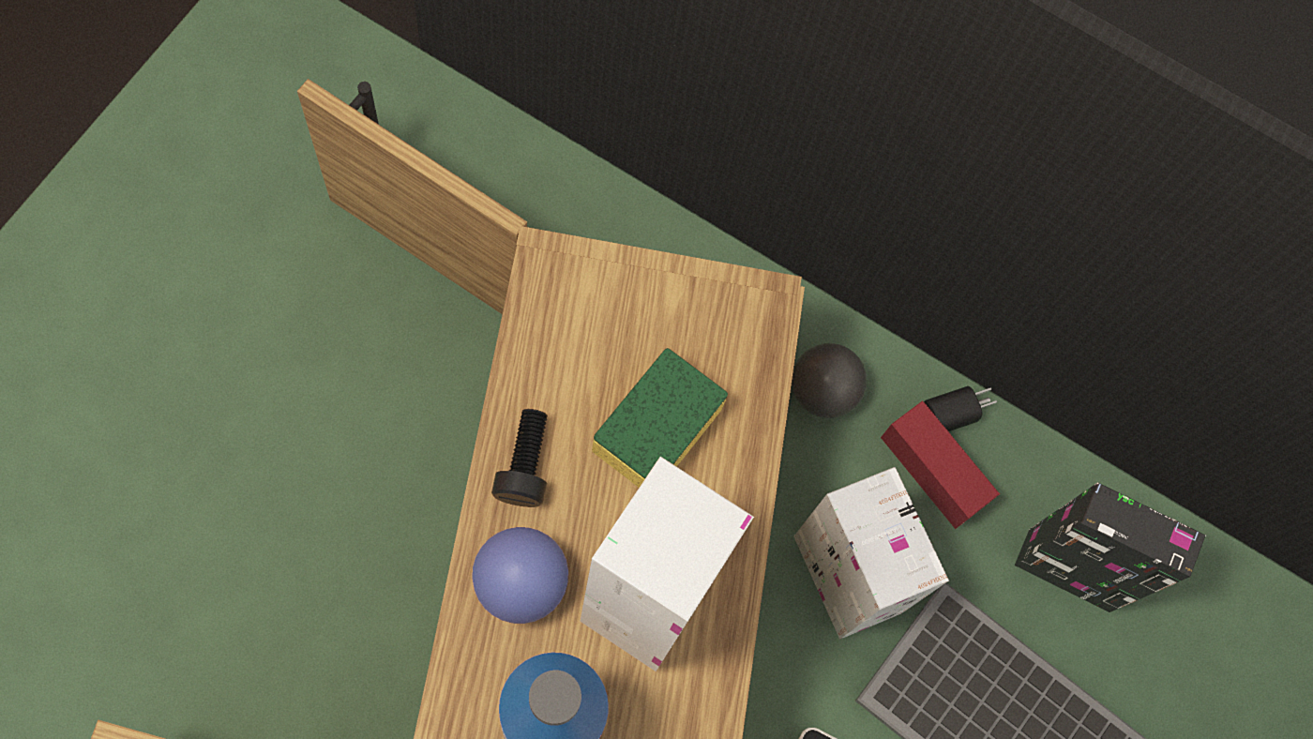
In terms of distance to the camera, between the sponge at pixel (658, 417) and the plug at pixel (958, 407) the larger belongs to the plug.
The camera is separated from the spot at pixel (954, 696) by 1.26 metres.
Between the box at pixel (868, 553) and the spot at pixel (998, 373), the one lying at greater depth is the spot at pixel (998, 373).
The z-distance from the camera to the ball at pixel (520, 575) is 1.00 metres.
